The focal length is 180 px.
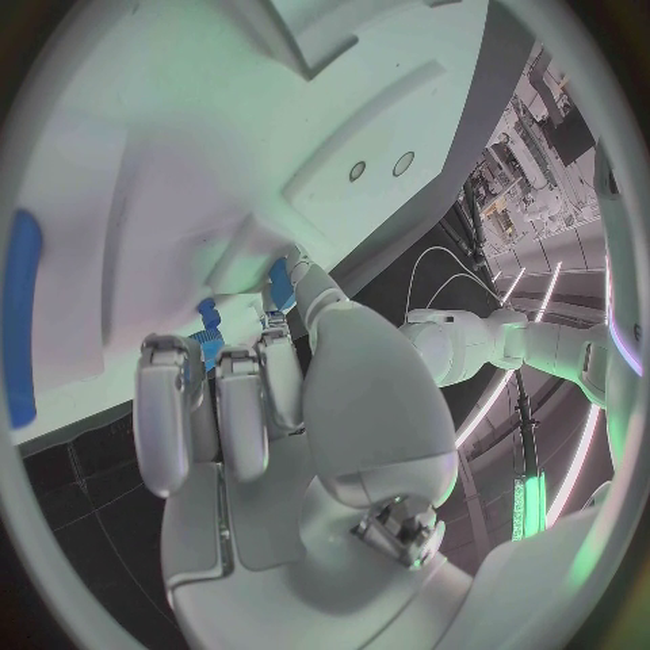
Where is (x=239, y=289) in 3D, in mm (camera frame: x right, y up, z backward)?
(-59, 21, -125)

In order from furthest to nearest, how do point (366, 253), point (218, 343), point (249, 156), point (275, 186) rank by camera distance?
point (366, 253) → point (218, 343) → point (275, 186) → point (249, 156)

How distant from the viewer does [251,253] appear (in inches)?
4.17

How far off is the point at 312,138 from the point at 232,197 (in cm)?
4.3

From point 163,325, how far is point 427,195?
1.146 ft

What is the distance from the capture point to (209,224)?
0.238ft

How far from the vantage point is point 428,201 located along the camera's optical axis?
0.257 meters

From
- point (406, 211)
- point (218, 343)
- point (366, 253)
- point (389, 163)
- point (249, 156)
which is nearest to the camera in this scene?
point (249, 156)

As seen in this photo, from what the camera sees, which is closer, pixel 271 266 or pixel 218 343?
pixel 271 266

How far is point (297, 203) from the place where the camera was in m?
0.094

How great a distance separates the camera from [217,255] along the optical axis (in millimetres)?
93

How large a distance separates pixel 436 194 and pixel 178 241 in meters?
0.360

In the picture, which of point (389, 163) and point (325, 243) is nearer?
point (389, 163)

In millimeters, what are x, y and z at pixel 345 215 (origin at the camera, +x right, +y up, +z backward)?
(21, 71, -137)

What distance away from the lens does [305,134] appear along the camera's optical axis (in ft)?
0.214

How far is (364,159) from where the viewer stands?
3.58 inches

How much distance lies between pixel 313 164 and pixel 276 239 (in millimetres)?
46

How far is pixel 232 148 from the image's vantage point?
51mm

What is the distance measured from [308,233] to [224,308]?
0.088 meters

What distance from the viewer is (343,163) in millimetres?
86

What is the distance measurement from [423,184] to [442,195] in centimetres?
16.5

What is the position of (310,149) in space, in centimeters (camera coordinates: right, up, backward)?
(-0.4, 6.9, -7.4)
